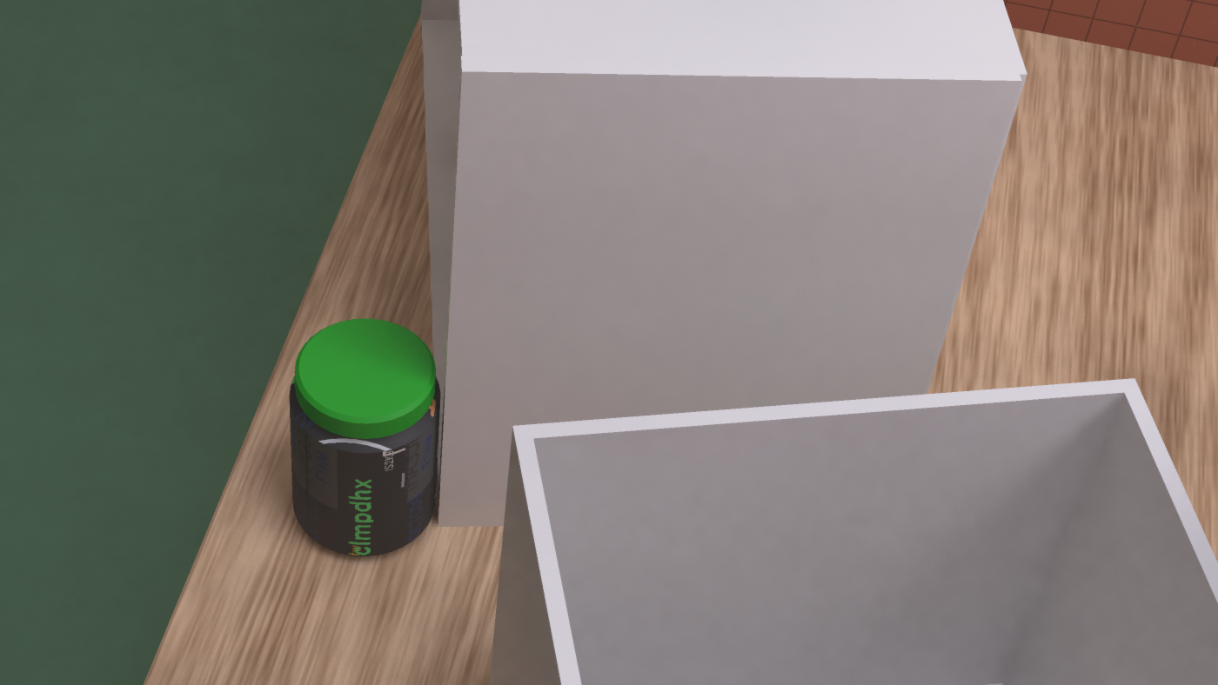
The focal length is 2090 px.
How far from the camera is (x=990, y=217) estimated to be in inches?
49.01

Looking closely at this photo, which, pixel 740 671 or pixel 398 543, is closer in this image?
pixel 740 671

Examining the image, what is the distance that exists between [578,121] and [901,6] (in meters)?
0.149

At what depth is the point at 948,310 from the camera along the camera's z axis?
0.963m

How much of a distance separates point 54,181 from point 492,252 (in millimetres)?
1324

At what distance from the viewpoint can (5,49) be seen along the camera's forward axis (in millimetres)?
2251

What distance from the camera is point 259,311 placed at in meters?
2.030

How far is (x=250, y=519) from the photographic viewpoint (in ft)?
3.431

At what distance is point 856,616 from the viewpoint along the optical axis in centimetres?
95.0

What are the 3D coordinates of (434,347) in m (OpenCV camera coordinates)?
(-0.094, 0.003, 1.122)

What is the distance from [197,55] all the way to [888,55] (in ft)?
5.019

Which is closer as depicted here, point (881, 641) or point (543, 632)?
point (543, 632)

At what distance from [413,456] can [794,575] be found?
19.4 centimetres

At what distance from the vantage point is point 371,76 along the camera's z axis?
2.276 m

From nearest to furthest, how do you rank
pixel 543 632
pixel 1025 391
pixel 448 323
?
pixel 543 632 → pixel 1025 391 → pixel 448 323

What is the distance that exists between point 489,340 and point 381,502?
0.106 m

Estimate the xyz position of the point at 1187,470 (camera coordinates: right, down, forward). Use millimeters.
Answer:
(311, 69, 1125)

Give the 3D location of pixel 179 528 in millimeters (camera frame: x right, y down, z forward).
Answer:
(-380, 164, 1848)

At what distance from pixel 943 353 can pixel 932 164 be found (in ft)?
0.952

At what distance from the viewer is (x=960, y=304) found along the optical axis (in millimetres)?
1193

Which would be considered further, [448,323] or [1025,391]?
[448,323]

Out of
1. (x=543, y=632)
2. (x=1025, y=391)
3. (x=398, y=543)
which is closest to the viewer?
(x=543, y=632)

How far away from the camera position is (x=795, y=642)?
957 mm
